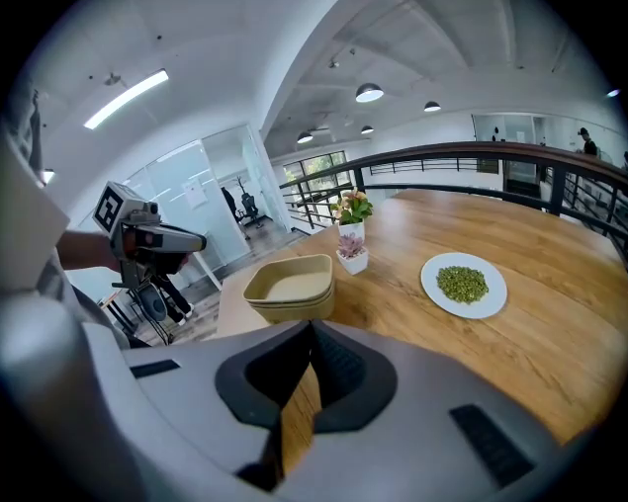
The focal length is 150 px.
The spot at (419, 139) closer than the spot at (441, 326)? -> no
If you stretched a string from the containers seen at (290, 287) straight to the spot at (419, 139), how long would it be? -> distance from the containers seen at (290, 287) to the spot at (419, 139) is roughly 6.63 meters
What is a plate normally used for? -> It is used for holding or serving food.
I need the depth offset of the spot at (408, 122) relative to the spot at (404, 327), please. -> Seen from the camera, the spot at (408, 122) lies further off than the spot at (404, 327) by about 3.59 meters.
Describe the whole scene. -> A wooden table stands beside a dark railing in a bright, white-walled indoor space with glass partitions and hanging lamps. On it are a plate of small green pieces, stacked beige containers and two plants in white pots. A second handheld device with a black-and-white marker is held up on the left, and a person in a dark cap is in the background on the right.
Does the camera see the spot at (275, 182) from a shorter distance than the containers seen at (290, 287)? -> no
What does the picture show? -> A gripper's jaws face a wooden table holding a plate of small green pieces, stacked beige containers and two potted plants.
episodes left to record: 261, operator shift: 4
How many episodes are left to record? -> 261 episodes
